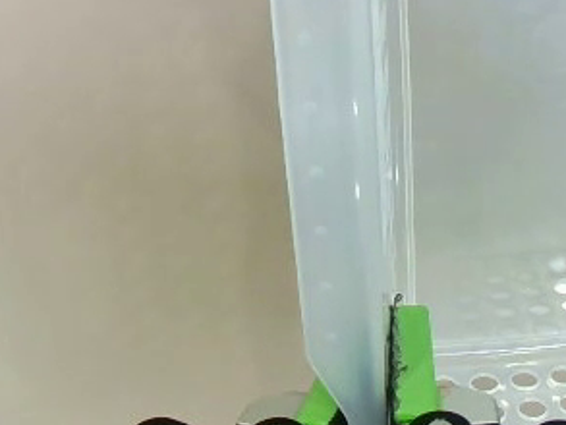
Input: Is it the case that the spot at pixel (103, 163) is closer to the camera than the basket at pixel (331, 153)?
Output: No.
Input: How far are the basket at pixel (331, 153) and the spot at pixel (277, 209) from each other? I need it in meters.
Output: About 0.124 meters.
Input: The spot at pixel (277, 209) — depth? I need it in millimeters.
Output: About 224 millimeters.
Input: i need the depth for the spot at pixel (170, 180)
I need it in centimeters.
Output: About 22.8 centimeters.
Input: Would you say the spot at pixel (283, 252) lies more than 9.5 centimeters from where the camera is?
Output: Yes.
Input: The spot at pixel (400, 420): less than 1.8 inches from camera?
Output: No.
